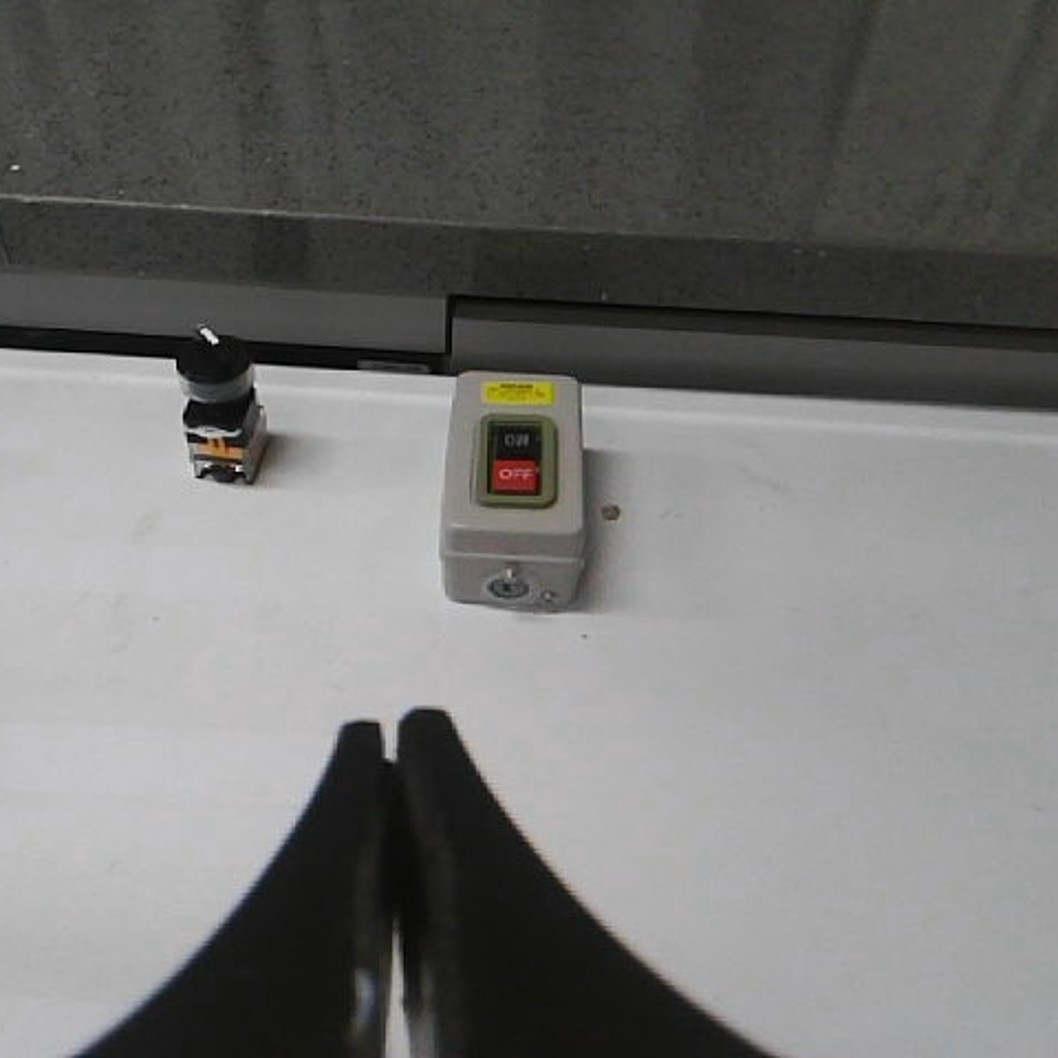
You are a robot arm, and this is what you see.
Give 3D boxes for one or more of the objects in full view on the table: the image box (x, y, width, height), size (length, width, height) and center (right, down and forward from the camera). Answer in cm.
gray switch box: [441, 373, 145, 238]; [9.5, 5.6, 5.4]; [-0.8, -1.5, 47.9] cm

